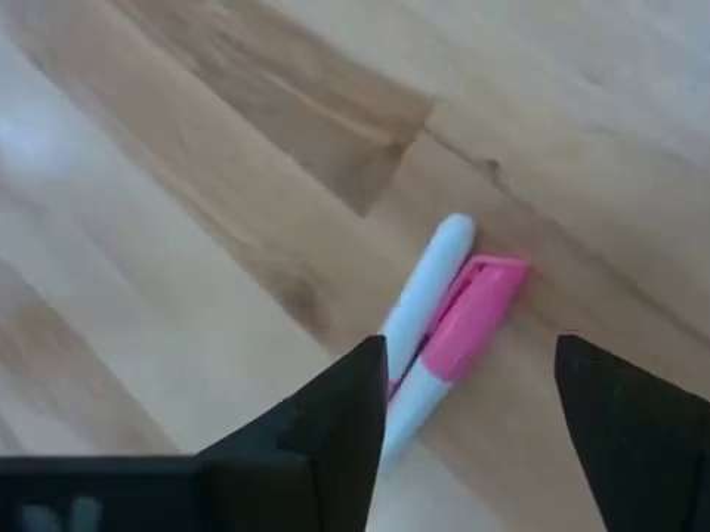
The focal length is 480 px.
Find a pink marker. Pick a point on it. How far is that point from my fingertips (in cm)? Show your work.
Where the fingertips would meet: pixel (473, 349), depth ≈ 10.9 cm
Pink marker: pixel (472, 309), depth ≈ 12.5 cm
Ahead = object depth − fingertip depth = 12.5 − 10.9 = 1.6 cm
Right of the fingertips ≈ 0.1 cm
Down from the fingertips ≈ -0.8 cm
Straight-line distance = √(ahead² + right² + down²) = √(1.6² + 0.1² + (-0.8)²) = 1.8 cm
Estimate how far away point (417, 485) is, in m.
0.150
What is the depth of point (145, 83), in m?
0.175
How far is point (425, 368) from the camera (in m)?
0.133
